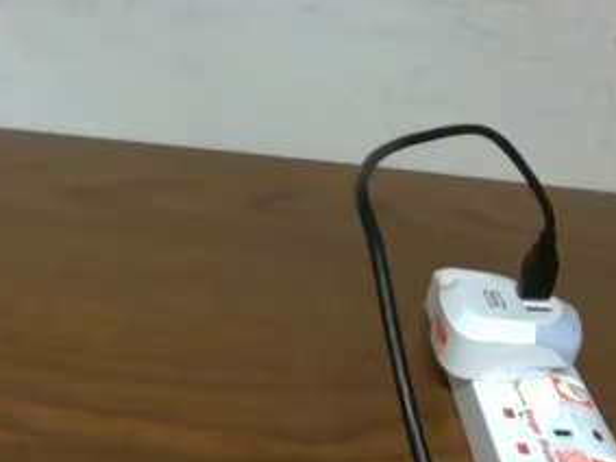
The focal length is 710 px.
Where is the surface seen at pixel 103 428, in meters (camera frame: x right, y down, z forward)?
(-0.094, 0.091, 0.318)

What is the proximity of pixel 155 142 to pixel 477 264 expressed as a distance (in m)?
0.296

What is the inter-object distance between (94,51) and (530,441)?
17.87 inches

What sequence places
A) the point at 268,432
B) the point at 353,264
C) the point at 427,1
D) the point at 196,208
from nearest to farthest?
the point at 268,432, the point at 353,264, the point at 196,208, the point at 427,1

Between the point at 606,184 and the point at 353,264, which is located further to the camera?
the point at 606,184

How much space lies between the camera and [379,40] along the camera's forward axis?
1.933ft

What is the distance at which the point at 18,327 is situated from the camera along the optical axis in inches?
14.65

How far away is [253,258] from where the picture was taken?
0.464m

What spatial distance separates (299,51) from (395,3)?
85mm

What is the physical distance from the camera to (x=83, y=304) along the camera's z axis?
39.8cm

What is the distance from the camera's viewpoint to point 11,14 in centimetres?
56.8

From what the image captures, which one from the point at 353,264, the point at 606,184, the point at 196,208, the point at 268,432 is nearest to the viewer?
the point at 268,432

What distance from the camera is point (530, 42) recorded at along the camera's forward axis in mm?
595

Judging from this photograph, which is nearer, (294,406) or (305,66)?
(294,406)

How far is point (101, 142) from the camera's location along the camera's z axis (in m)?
0.606

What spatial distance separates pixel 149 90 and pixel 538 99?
13.12 inches

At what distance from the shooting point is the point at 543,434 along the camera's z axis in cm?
32.2

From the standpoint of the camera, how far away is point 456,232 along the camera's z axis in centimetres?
55.5

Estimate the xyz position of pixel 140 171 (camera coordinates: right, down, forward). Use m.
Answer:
(-0.134, -0.047, 0.564)

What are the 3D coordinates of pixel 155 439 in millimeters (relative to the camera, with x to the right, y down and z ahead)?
(-70, 95, 315)

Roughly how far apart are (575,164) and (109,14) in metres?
0.425

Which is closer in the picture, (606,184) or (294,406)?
(294,406)

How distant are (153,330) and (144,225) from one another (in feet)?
0.396
